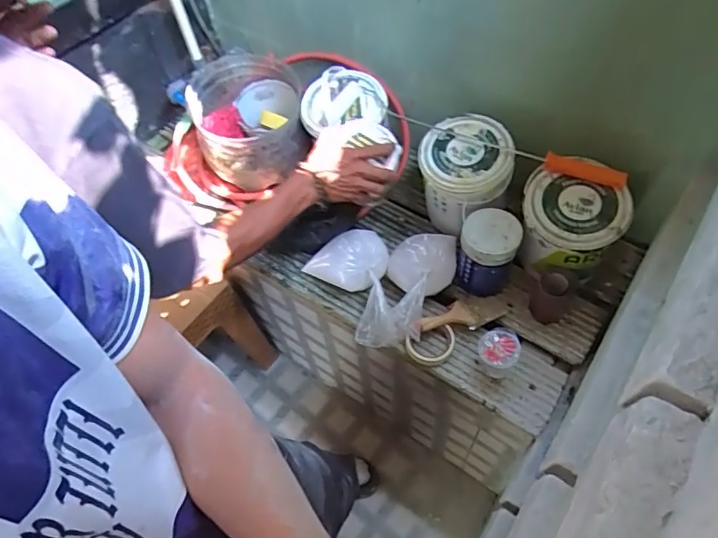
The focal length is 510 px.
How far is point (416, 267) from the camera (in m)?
0.98
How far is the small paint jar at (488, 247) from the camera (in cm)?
99.4
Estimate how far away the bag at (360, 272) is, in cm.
101.5
